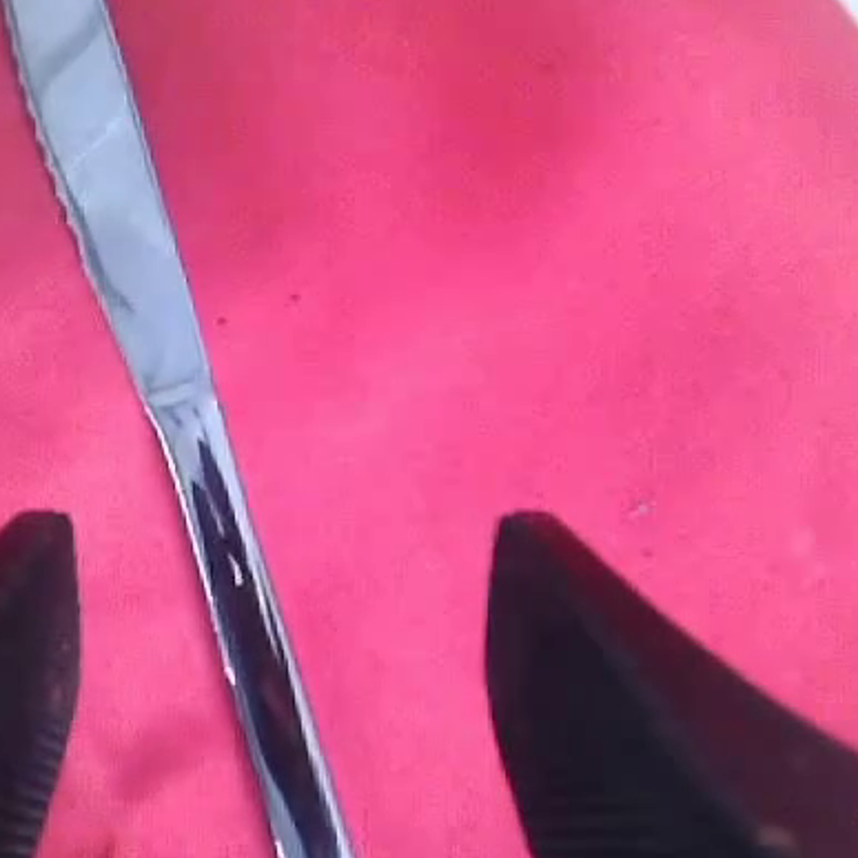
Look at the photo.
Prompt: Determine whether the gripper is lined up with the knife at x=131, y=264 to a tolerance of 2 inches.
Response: Yep.

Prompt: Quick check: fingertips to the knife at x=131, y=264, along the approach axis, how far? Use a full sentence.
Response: To be level with the knife at x=131, y=264, the gripper must still advance 57 millimeters.

